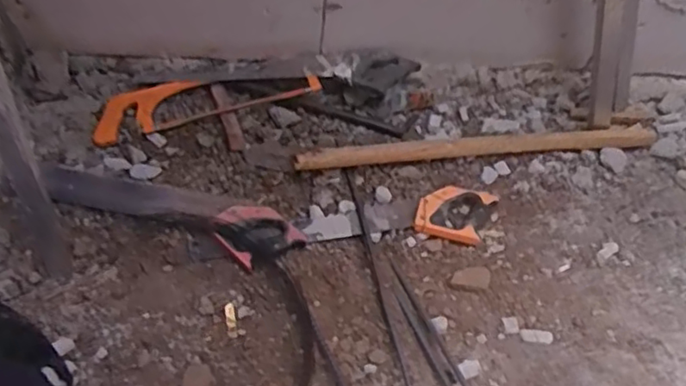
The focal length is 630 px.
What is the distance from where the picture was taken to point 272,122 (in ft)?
4.00

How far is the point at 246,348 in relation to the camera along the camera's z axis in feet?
3.15

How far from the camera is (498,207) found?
1.17 m

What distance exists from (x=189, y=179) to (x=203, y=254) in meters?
0.16

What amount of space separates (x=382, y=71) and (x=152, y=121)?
0.46 m

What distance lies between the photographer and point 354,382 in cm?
94.9

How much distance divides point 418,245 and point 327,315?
0.21 metres

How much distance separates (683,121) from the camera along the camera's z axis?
1391 millimetres

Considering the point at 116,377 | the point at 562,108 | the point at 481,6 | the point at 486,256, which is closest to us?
the point at 116,377

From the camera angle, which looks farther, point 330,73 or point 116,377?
point 330,73

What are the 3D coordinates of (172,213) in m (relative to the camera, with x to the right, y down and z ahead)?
(-0.290, 0.034, 1.070)

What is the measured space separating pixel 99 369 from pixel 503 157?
817mm

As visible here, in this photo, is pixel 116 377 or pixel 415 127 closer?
pixel 116 377

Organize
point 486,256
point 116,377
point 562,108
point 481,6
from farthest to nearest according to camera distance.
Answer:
point 562,108 > point 481,6 > point 486,256 > point 116,377

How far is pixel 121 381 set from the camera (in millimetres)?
920

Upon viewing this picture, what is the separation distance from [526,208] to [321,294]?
0.43 meters

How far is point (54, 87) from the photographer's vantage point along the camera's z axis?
1.21 meters

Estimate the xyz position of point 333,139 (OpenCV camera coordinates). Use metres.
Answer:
(-0.018, -0.105, 1.220)

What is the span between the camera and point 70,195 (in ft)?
3.62

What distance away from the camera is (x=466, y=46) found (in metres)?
1.29

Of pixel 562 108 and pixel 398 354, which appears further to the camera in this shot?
pixel 562 108

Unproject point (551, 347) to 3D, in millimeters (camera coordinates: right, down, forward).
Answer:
(331, 246, 1000)

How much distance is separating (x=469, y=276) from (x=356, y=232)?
8.24 inches
